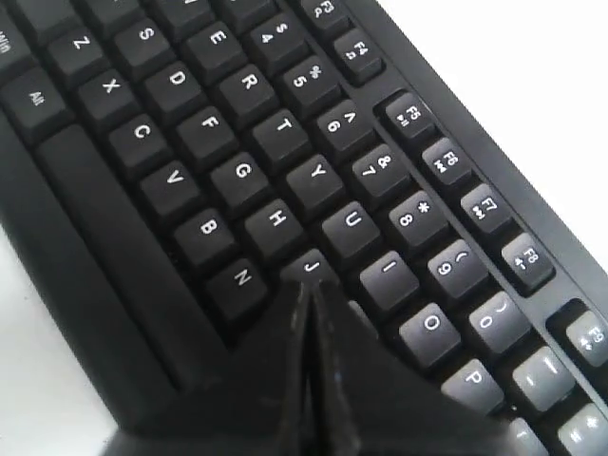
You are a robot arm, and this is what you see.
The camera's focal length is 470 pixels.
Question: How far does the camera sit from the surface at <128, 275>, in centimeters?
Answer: 14.0

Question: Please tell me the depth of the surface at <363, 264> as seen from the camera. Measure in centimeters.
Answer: 14.3

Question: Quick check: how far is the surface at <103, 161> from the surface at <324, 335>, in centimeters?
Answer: 9.7

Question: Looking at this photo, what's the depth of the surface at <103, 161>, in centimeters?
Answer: 14.7

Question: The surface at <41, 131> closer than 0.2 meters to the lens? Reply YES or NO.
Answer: YES

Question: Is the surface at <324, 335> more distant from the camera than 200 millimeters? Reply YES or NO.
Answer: NO

